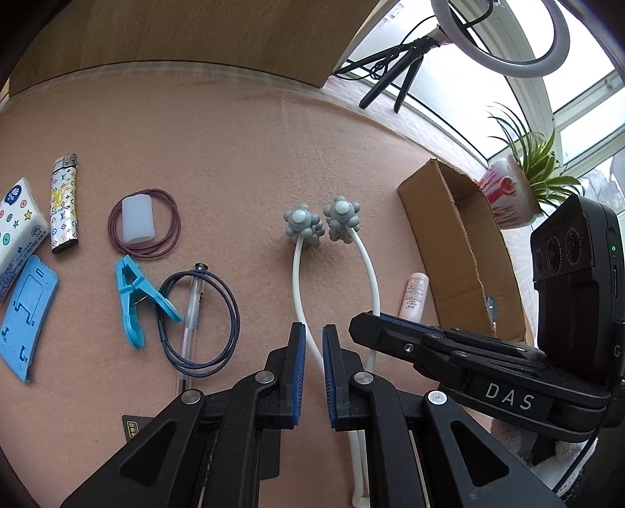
camera to the spot at pixel 475,307 distance pls 19.2 cm.
camera to the spot at pixel 315,70 distance pls 26.9 cm.
camera to the spot at pixel 198,325 distance pls 12.7 cm.
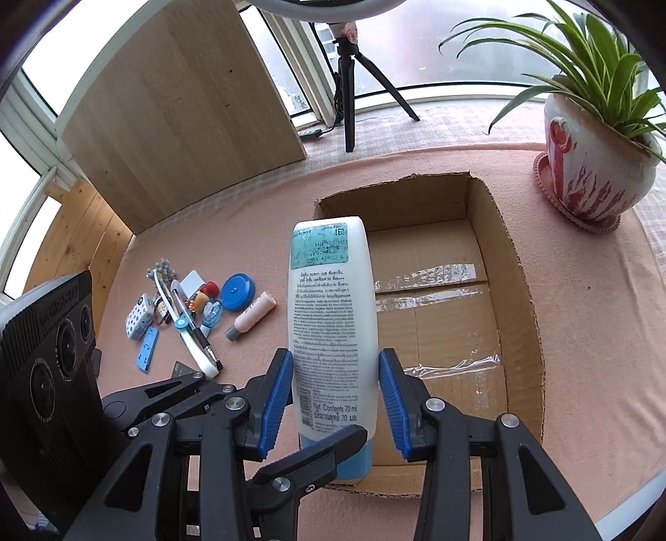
camera to the spot at pixel 355,346 distance pls 11.1 cm.
camera to the spot at pixel 175,281 distance pls 34.0 cm.
camera to the spot at pixel 344,421 distance pls 11.0 cm.
